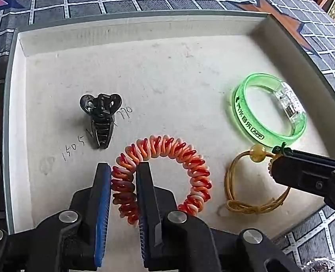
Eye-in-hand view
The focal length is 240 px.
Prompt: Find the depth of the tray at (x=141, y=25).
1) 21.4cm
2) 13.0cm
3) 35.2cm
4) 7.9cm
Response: 1)

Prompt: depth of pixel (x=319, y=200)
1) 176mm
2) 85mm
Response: 1)

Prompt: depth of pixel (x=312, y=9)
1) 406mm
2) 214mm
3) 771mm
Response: 1)

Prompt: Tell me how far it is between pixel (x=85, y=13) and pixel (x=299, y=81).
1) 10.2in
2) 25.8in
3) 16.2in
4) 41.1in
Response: 1)

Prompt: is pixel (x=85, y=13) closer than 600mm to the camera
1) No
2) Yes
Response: 2)

